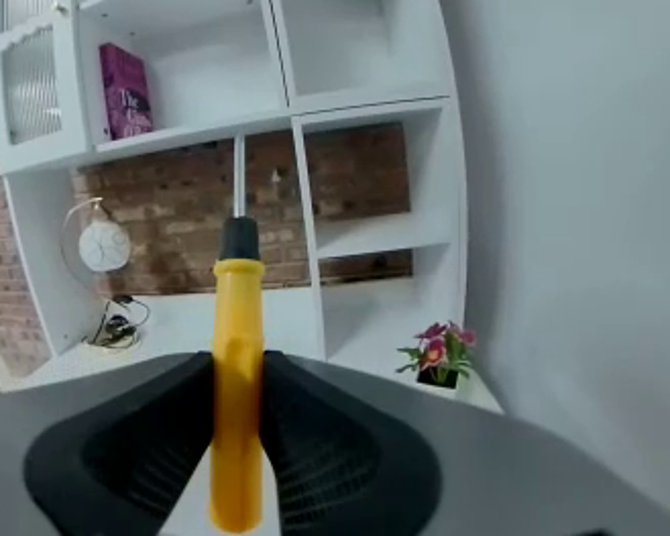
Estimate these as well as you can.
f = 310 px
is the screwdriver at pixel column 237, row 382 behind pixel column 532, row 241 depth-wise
Nope.
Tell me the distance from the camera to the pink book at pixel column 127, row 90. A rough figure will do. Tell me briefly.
Approximately 52 centimeters.
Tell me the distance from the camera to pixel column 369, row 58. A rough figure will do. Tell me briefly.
Pixel column 369, row 58 sits about 67 centimeters away.
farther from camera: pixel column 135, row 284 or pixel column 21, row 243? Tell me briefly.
Pixel column 135, row 284 sits farther back.
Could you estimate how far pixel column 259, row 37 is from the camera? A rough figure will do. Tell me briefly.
It's 62 centimeters away.
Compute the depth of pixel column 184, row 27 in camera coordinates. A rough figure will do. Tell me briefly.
Roughly 57 centimeters.
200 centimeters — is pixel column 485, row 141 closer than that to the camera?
Yep.
